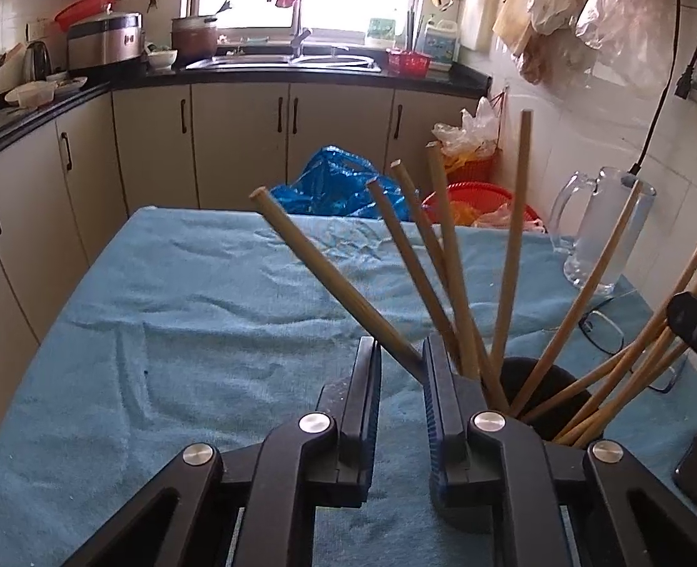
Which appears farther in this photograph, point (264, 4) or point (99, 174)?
point (264, 4)

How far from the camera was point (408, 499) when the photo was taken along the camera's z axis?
0.752 ft

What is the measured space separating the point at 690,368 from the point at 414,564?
1.256 ft

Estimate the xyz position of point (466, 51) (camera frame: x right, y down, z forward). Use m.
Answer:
(0.478, -0.986, 1.367)

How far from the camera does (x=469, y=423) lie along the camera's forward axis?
0.256 feet

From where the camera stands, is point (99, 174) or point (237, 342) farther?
point (99, 174)

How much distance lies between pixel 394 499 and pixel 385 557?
0.044 meters

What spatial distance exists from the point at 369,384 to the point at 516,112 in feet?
3.781

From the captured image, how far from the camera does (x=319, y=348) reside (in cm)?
33.3

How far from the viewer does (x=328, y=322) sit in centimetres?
35.9

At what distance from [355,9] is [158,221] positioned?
5.292ft

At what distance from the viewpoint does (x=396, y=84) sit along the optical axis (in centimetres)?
119.3

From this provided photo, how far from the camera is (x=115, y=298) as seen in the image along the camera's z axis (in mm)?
348

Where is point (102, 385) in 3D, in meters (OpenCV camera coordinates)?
(-0.210, 0.089, 0.269)

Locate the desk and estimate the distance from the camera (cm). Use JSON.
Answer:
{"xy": [168, 332], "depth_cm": 32.6}

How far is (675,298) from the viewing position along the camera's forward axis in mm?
123

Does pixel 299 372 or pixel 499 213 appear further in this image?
pixel 499 213

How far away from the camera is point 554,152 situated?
816 mm
